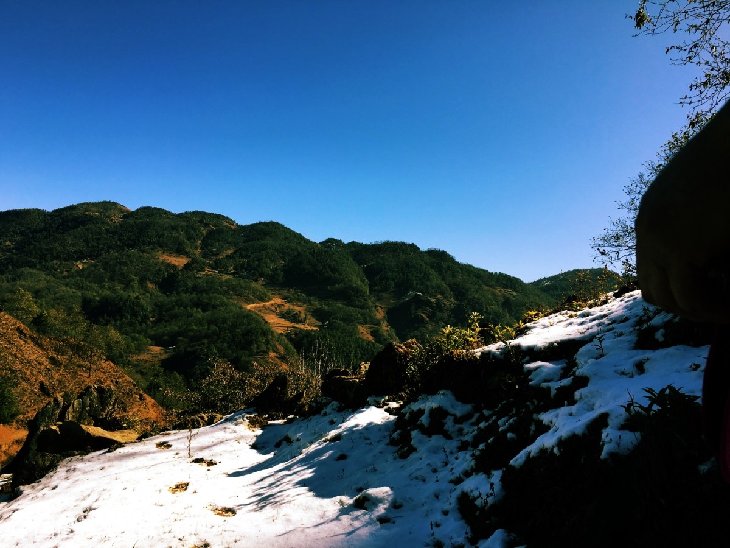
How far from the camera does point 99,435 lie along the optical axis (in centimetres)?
1355

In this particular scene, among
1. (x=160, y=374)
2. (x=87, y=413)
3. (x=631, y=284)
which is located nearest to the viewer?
(x=631, y=284)

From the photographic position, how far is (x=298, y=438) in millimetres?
10734

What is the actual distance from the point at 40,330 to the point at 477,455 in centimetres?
5941

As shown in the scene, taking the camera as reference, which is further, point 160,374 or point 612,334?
point 160,374

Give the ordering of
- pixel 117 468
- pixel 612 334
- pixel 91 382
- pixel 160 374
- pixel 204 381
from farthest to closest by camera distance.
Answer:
pixel 160 374 → pixel 91 382 → pixel 204 381 → pixel 117 468 → pixel 612 334

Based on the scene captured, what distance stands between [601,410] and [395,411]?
5904mm

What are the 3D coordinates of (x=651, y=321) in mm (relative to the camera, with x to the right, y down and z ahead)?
(4517, 754, 5816)

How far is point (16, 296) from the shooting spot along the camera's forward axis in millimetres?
55500

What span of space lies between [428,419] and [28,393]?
38147 mm

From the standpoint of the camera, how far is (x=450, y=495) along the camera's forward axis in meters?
4.98

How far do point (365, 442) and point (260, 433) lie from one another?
6342 millimetres

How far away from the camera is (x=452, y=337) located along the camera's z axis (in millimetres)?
9547

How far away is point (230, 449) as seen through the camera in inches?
450

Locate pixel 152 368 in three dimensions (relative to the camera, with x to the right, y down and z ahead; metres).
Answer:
(-39.12, 17.41, 67.81)

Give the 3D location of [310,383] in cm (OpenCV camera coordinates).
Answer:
(-325, 652, 2200)

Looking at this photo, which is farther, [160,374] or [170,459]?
[160,374]

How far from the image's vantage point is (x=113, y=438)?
1350 cm

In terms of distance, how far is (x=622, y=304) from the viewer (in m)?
7.52

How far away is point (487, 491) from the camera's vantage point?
14.5 ft

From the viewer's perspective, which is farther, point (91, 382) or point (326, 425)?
point (91, 382)

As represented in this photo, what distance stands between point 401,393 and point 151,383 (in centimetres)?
5814

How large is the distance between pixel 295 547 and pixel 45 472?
1113 centimetres
